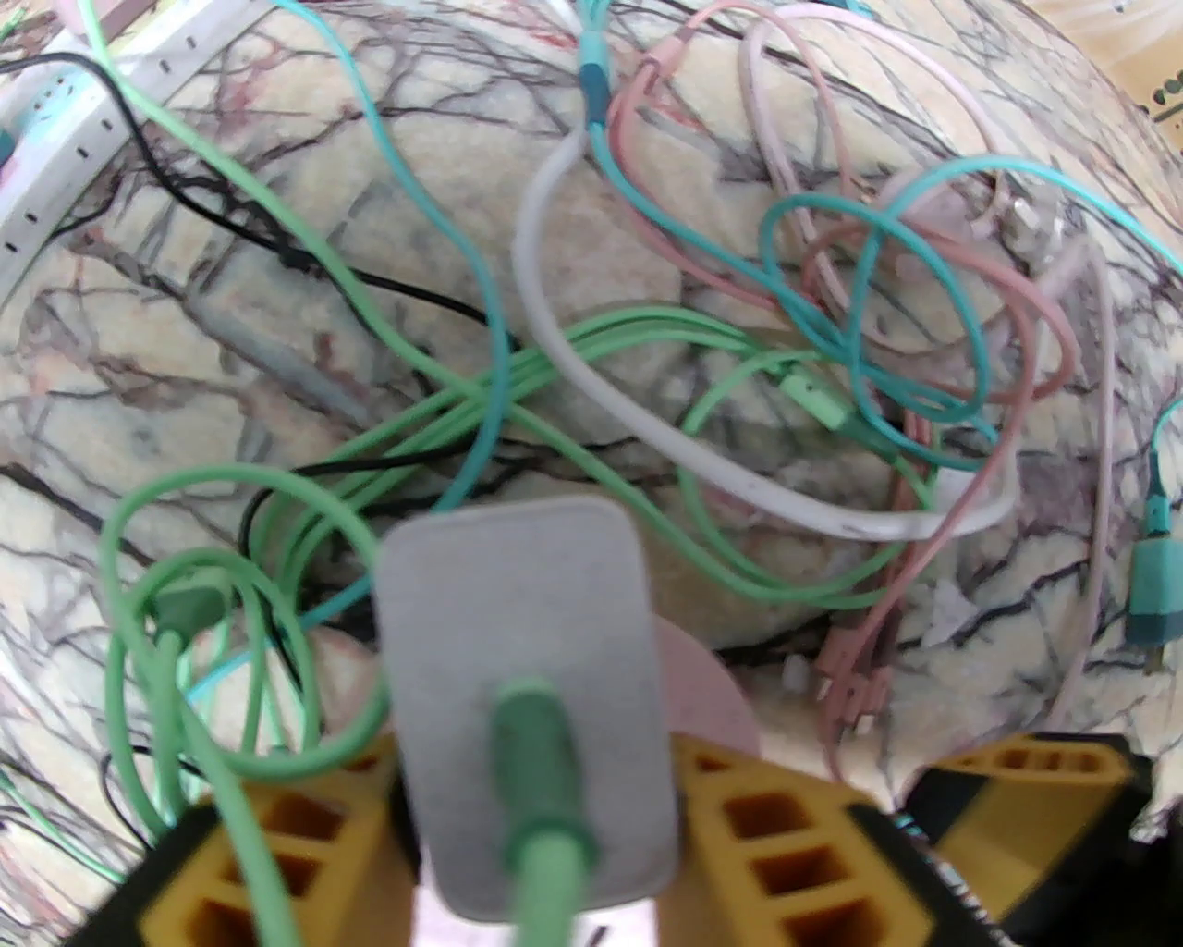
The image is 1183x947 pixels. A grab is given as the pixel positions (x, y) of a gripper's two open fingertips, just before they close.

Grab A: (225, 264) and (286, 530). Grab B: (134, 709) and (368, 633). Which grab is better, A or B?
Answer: B

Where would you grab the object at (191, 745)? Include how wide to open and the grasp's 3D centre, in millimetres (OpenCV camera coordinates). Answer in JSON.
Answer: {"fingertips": [[109, 685], [214, 501]], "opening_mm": 45, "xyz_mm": [-69, 26, 92]}

